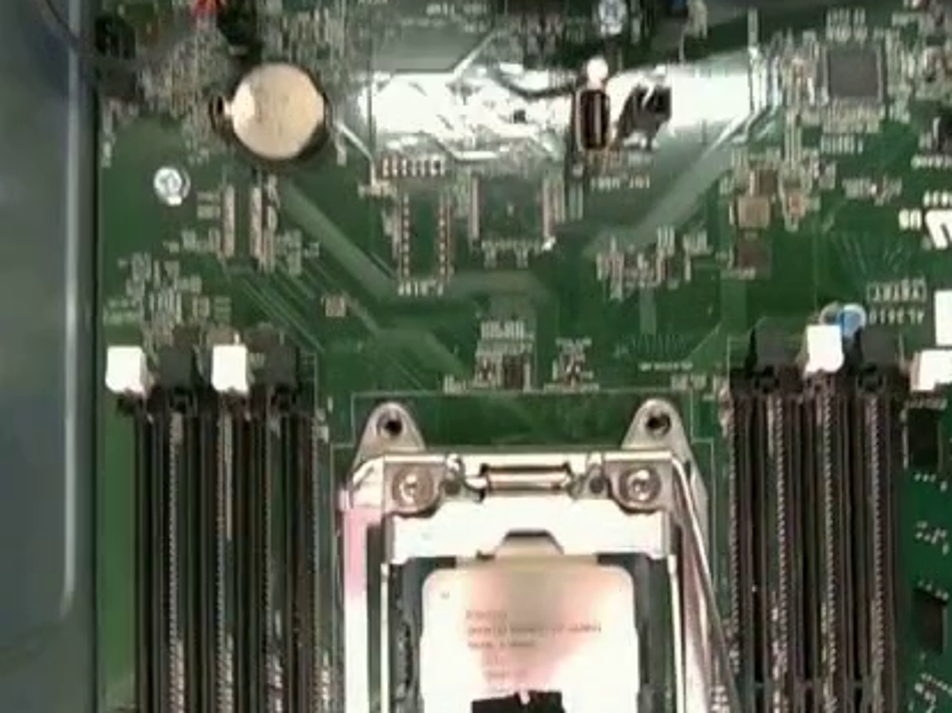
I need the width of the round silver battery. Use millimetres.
Roughly 20 mm.
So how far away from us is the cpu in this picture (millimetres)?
About 181 mm.
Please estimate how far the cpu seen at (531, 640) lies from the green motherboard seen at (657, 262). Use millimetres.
Around 82 mm.
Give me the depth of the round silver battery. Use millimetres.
It's about 189 mm away.
